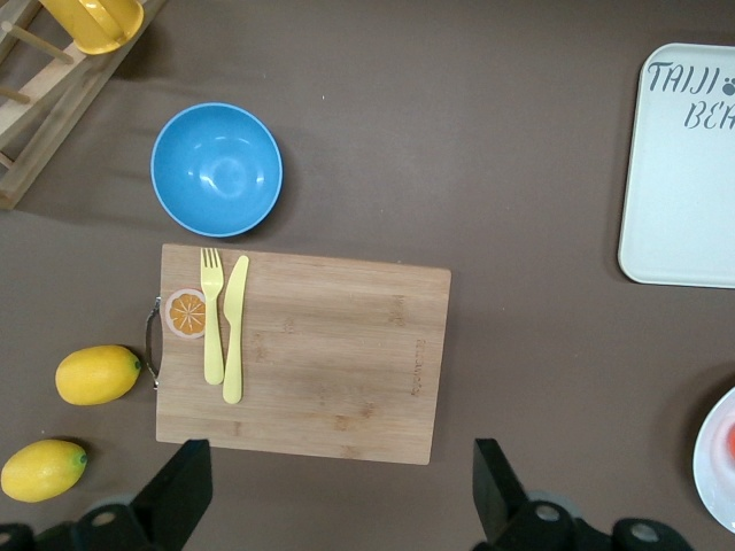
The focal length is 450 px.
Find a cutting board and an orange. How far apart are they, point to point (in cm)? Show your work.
Cutting board: pixel (342, 335), depth ~ 51.2 cm
Orange: pixel (185, 304), depth ~ 50.0 cm
Difference across the image ~ 18.1 cm
Depth difference = 51.2 - 50.0 = 1.2 cm
Total distance = sqrt(difference across the image**2 + depth difference**2) = sqrt(18.1**2 + 1.2**2) = 18.1 cm
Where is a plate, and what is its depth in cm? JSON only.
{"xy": [713, 465], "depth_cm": 53.8}
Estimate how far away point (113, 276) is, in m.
0.509
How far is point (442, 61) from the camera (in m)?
0.491
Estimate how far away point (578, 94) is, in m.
0.498
